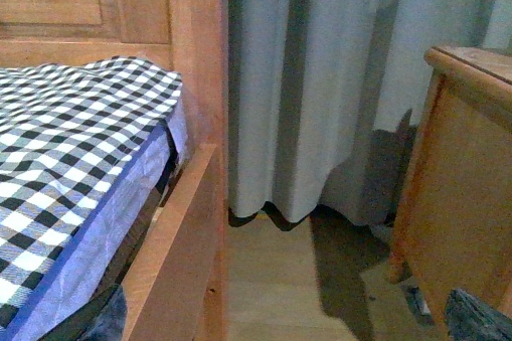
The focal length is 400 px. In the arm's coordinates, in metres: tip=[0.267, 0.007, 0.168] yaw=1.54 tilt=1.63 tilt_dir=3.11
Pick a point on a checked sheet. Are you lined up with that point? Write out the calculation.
Checked sheet: at (28, 142)
Going straight down, the gripper lands: below the picture
Error right in the picture ≈ -0.161 m
Error up in the picture ≈ 0.191 m
Picture right, in the arm's axes = (cos(yaw), sin(yaw)) = (cos(1.54), sin(1.54)) = (0.031, 1.000)
Picture up, in the arm's axes = (-sin(yaw), cos(yaw)) = (-1.000, 0.031)
Move = error right × picture right + error up × picture up = -0.161 × (0.031, 1.000) + 0.191 × (-1.000, 0.031) = (-0.196, -0.155) m
Target = tip + move = (0.267, 0.007) + (-0.196, -0.155) = (0.071, -0.148) m
Length of the move = √((-0.196)² + (-0.155)²) = 0.250 m
Lined up (within 0.02 m)? 0.250 ≥ 0.02, so no
